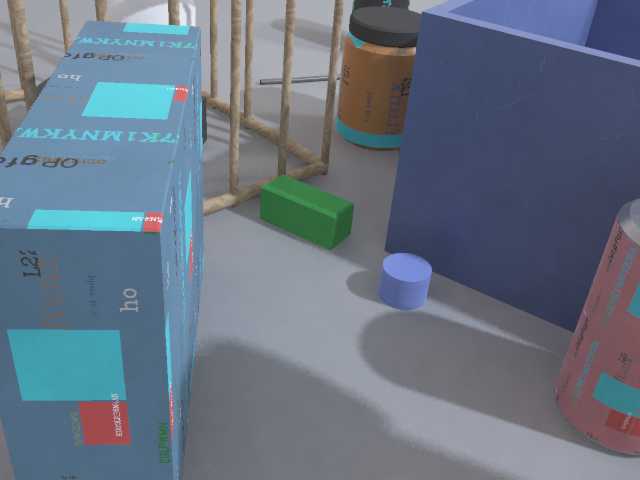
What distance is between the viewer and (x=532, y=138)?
406 mm

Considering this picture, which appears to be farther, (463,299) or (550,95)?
(463,299)

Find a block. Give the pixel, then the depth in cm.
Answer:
[306,211], 49.6 cm

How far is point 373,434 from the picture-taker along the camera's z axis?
1.192 feet

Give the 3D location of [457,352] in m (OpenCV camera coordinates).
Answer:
(0.082, 0.067, 0.421)

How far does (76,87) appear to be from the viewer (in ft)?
1.005

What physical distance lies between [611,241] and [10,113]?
53.5 centimetres

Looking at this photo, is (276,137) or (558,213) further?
(276,137)

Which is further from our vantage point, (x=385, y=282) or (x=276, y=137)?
(x=276, y=137)

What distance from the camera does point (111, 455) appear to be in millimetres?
275

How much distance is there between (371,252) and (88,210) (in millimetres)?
299

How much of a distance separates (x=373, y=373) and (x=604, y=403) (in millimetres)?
122

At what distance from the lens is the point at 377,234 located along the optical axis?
52.3cm

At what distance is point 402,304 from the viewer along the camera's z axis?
448 millimetres

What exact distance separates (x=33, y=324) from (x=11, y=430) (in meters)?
0.054

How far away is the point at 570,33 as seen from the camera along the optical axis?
67.4 cm

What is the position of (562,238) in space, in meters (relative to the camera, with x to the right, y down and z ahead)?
(0.145, -0.001, 0.422)

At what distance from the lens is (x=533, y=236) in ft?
1.419
